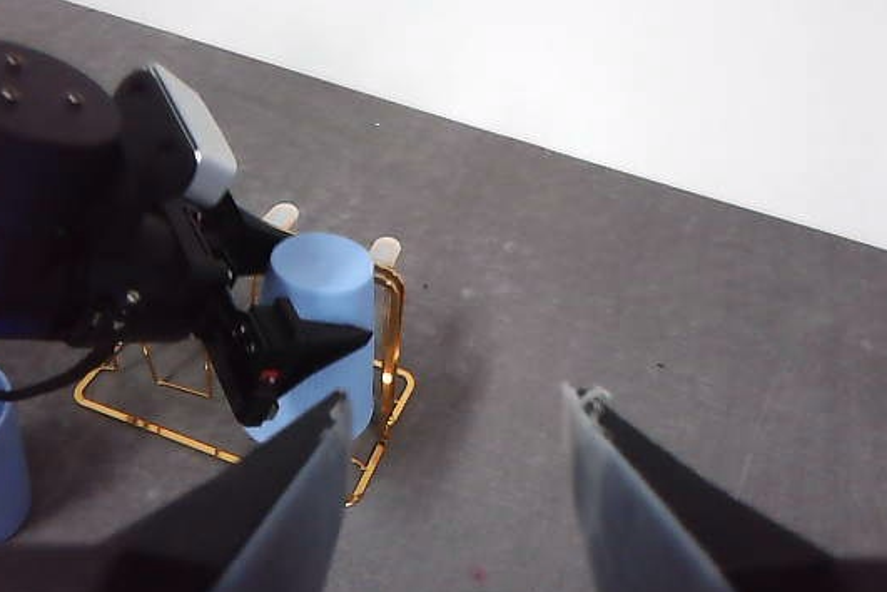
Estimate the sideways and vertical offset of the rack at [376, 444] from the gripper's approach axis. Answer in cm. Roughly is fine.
Left: 7 cm, then down: 26 cm
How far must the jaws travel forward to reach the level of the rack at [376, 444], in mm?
358 mm
